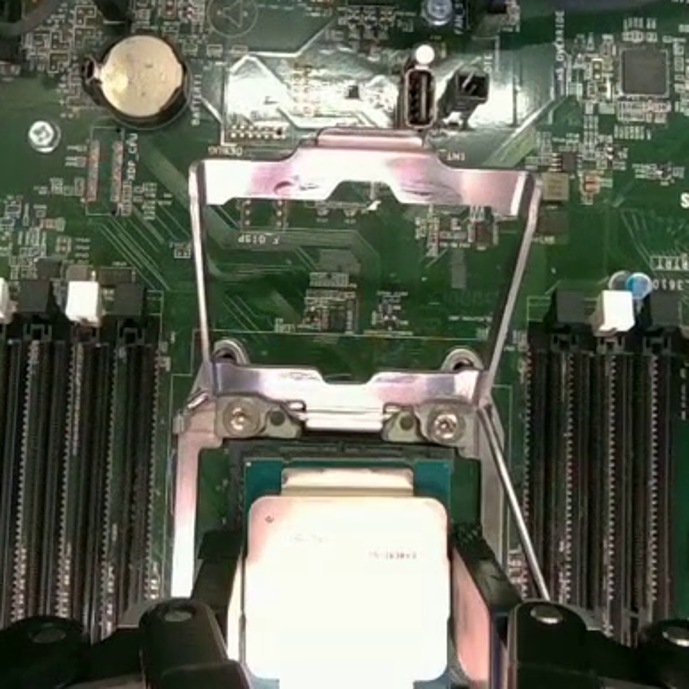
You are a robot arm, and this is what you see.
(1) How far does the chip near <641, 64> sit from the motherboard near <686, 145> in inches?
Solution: Around 0.9 inches.
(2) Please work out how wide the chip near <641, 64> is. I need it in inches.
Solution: I'd say 0.4 inches.
